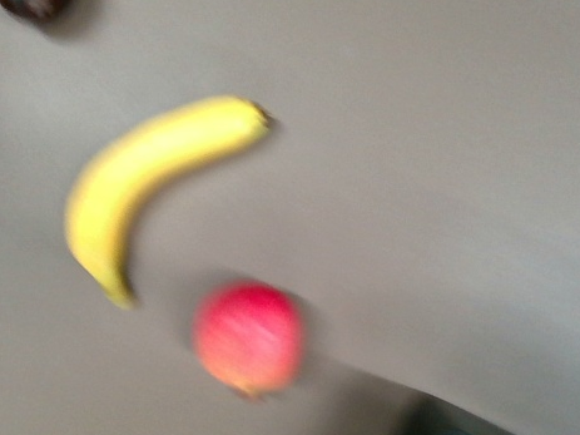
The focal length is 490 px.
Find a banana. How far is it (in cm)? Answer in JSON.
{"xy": [188, 138], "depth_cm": 34.6}
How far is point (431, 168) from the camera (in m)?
0.37
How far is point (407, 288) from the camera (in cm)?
38.4
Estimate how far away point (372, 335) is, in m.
0.39
